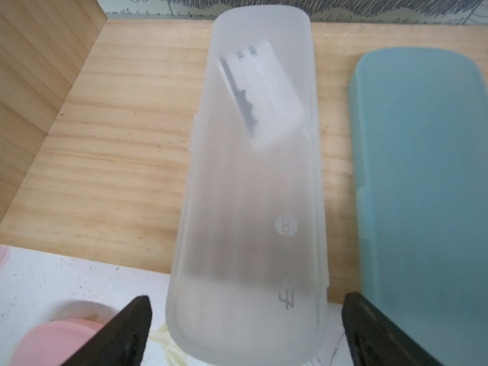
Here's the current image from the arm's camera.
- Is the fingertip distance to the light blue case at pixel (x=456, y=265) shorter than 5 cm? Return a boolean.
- false
